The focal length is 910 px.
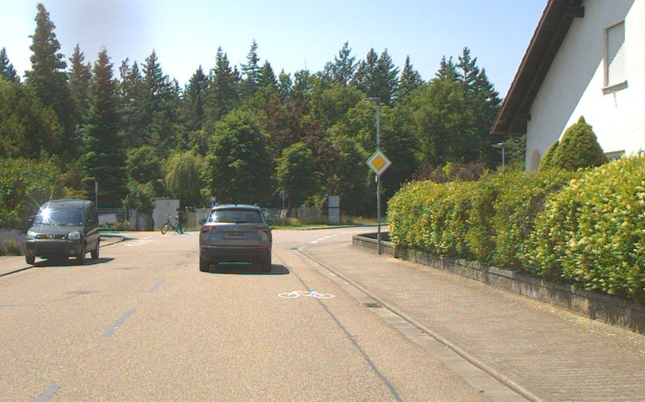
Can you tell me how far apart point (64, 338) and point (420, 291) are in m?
7.79

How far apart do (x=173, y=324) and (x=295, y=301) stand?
11.8 feet

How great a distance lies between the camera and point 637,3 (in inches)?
789

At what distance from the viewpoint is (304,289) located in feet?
57.4

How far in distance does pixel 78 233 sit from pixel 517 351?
17.9 meters

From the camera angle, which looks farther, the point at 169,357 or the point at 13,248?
the point at 13,248

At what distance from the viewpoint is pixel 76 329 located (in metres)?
11.4

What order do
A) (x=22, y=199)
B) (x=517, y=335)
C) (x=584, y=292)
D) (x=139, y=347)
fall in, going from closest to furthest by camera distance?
(x=139, y=347) < (x=517, y=335) < (x=584, y=292) < (x=22, y=199)

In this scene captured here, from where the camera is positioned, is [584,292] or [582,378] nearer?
[582,378]

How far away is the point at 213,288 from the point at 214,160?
192ft

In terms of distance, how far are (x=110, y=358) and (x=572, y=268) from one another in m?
6.48

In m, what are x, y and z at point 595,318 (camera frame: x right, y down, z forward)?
(3.55, 1.47, 12.19)

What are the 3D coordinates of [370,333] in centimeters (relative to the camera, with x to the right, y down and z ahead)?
(61, 159, 1151)

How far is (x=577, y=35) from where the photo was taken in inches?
923

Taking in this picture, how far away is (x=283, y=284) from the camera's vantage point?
18634 mm

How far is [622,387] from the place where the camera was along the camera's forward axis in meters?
7.93

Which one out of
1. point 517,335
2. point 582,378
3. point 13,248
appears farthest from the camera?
point 13,248

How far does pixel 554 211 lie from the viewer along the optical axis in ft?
42.0

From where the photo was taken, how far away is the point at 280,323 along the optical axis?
12.2 m

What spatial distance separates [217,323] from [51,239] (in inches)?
565

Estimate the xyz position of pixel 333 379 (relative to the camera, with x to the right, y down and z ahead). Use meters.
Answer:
(0.10, 1.56, 8.34)

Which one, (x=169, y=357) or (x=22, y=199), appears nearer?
(x=169, y=357)

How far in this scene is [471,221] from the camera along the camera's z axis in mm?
17490
